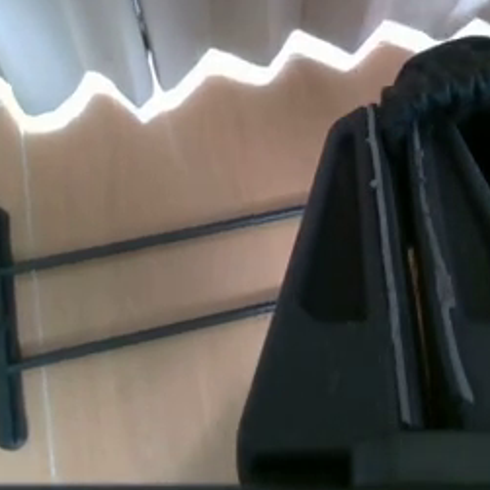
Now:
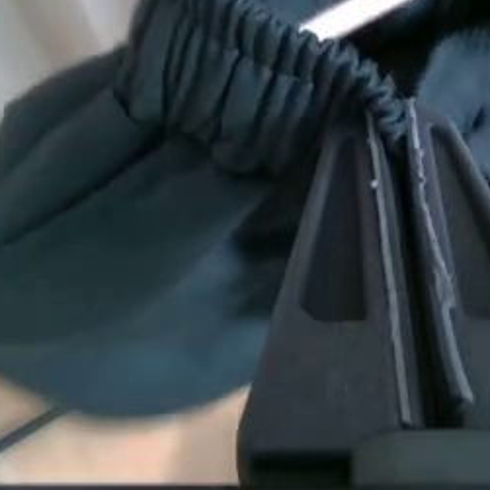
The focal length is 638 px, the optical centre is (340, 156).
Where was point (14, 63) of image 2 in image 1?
out of view
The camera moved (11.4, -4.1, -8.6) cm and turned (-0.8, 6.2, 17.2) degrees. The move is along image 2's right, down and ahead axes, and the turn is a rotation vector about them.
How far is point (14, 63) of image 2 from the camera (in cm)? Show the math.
In image 1: out of view, so can't triangulate
Estimated depth ≈ 107.6 cm
